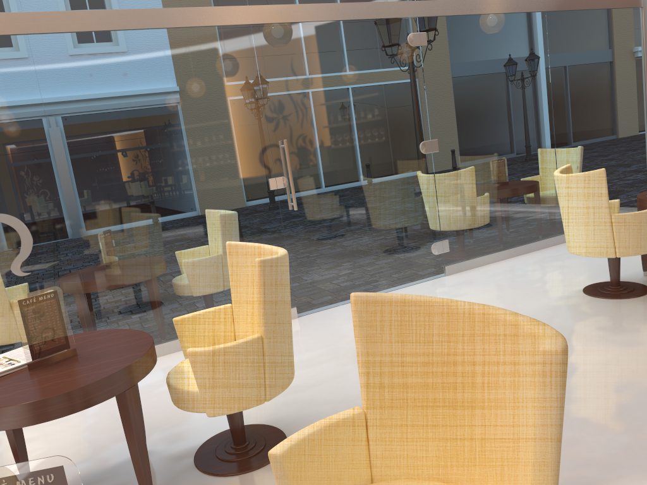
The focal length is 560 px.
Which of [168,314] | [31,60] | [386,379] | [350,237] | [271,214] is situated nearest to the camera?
[386,379]

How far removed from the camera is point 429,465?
164 centimetres

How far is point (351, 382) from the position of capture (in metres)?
3.47

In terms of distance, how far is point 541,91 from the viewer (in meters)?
5.96

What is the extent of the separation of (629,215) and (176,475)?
11.3 feet

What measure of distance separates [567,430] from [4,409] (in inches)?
94.2

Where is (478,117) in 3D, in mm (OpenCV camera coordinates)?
(1559, -1260, 5631)

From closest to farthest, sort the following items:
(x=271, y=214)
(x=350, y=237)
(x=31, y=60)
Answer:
(x=31, y=60), (x=271, y=214), (x=350, y=237)

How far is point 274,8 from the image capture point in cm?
460

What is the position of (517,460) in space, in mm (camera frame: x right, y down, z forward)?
(474, 533, 1368)

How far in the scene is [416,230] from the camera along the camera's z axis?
5.43 meters

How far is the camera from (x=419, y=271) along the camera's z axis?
5.49 metres

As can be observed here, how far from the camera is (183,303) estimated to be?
14.8 ft

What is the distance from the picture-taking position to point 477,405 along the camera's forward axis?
4.95 feet

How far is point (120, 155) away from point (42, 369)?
7.07 feet

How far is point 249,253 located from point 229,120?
1.89 meters

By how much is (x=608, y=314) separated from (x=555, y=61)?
3.22 meters

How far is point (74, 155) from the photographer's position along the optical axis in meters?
4.07

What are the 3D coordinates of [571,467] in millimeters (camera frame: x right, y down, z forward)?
(1036, 938, 2340)

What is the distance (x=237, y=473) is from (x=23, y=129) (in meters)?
2.83

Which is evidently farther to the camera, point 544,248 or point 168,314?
point 544,248

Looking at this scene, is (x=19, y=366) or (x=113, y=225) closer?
(x=19, y=366)

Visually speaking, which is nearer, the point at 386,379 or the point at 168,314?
the point at 386,379
